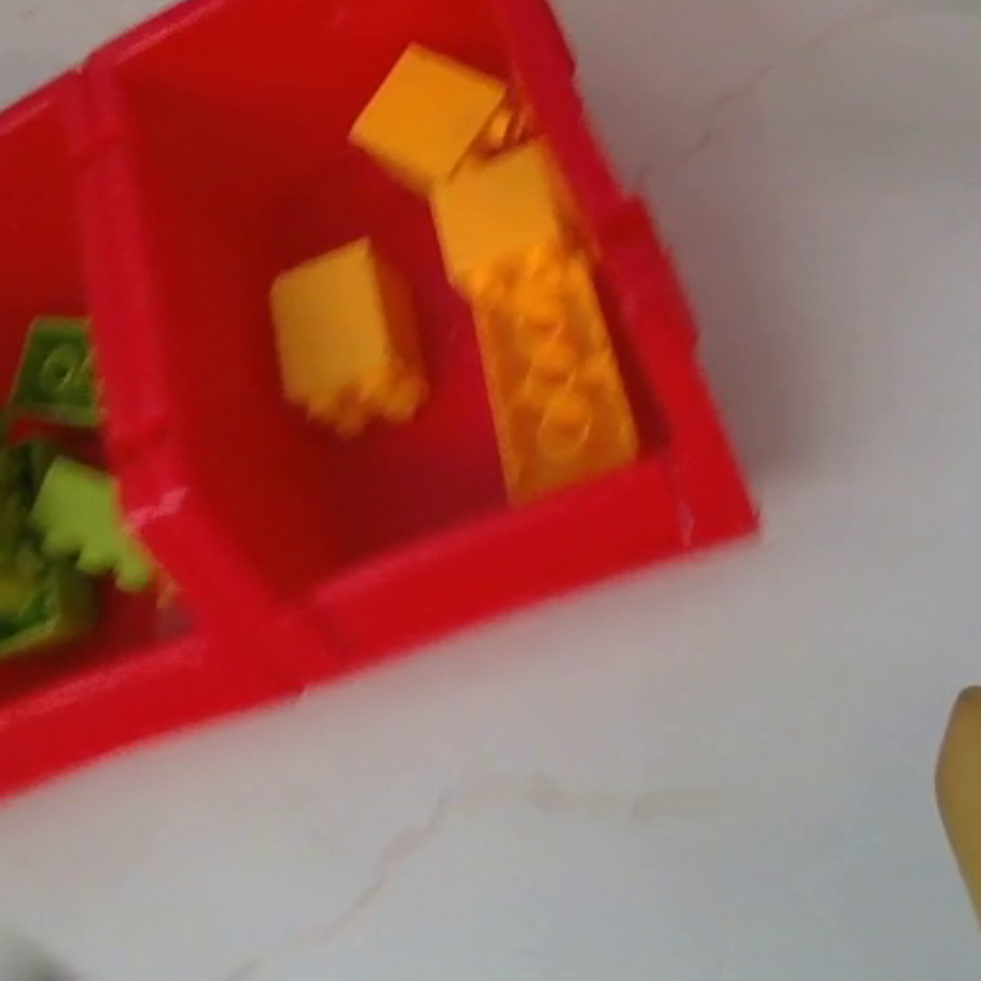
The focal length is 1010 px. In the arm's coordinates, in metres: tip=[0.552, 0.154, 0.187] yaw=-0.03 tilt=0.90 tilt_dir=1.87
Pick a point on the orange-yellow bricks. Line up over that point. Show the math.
Orange-yellow bricks: at (499, 309)
Where the gripper would land: (702, 752)
Offset right in the image ≈ -0.039 m
Offset up in the image ≈ 0.110 m
Image right, in the arm's axes = (cos(yaw), sin(yaw)) = (cos(-0.03), sin(-0.03)) = (1.000, -0.030)
Image up, in the arm's axes = (-sin(yaw), cos(yaw)) = (0.030, 1.000)
Move = offset right · image right + offset up · image up = -0.039 · (1.000, -0.030) + 0.110 · (0.030, 1.000) = (-0.036, 0.111) m
Target = tip + move = (0.552, 0.154) + (-0.036, 0.111) = (0.516, 0.265) m
Distance to move = √((-0.036)² + 0.111²) = 0.117 m
Already lined up (within 0.02 m)? 0.117 ≥ 0.02, so no
